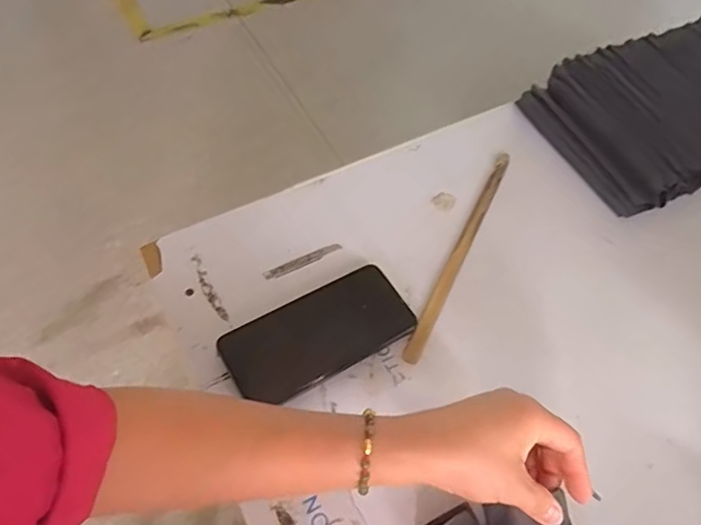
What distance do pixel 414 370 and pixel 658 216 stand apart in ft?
1.007

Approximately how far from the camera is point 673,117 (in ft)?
1.879

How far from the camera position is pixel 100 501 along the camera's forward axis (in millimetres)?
328

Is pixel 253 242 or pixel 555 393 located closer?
pixel 555 393

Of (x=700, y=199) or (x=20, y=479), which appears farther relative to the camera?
(x=700, y=199)

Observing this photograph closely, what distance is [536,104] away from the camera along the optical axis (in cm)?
62.1

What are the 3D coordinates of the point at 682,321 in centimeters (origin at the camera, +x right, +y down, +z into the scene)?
(30.1, 5.3, 49.1)

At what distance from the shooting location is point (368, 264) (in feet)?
1.691

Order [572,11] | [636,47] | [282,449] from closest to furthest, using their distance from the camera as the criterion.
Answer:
[282,449], [636,47], [572,11]

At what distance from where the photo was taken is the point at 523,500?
0.348 meters

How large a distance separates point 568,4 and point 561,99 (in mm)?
2140

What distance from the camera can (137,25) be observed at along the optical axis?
2045 mm

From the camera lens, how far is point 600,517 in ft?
1.363

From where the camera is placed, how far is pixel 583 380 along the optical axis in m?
0.469

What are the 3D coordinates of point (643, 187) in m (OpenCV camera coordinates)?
(0.294, -0.075, 0.544)

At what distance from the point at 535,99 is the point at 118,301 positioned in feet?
3.672

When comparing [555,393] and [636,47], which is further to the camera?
[636,47]

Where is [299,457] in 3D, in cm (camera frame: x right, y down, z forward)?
(-3.1, 12.0, 33.4)

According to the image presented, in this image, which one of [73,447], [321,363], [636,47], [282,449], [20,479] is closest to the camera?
[20,479]

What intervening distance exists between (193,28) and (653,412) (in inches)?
79.15

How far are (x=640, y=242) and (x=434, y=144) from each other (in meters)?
0.235

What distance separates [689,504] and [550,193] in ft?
1.002

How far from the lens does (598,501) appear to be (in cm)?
42.2
